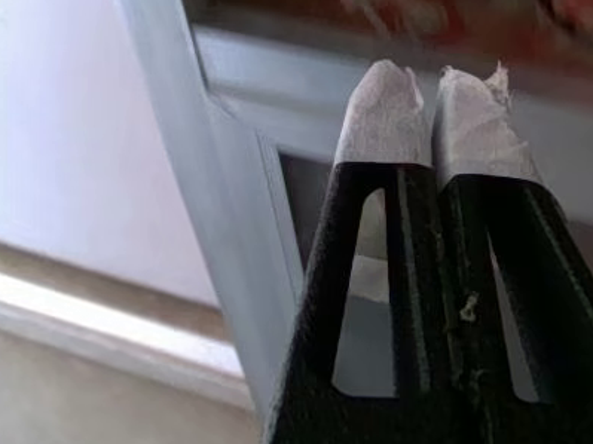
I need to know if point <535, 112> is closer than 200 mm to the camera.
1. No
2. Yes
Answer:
1
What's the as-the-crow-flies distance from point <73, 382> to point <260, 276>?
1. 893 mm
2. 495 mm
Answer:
1
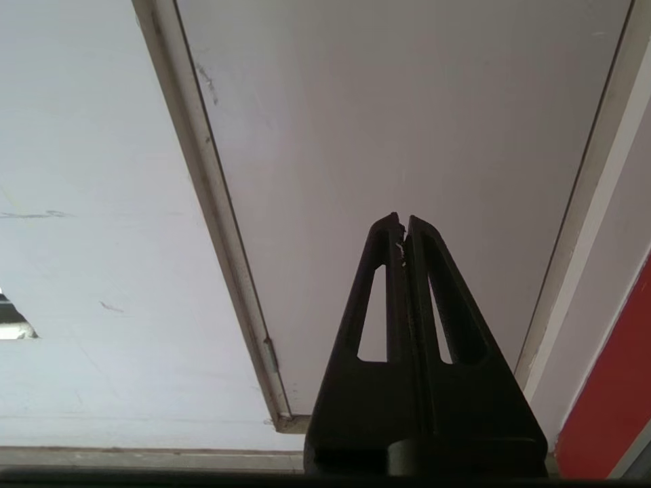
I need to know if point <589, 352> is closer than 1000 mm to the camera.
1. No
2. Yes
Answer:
2
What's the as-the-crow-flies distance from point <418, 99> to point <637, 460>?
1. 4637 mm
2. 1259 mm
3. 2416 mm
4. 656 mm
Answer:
4
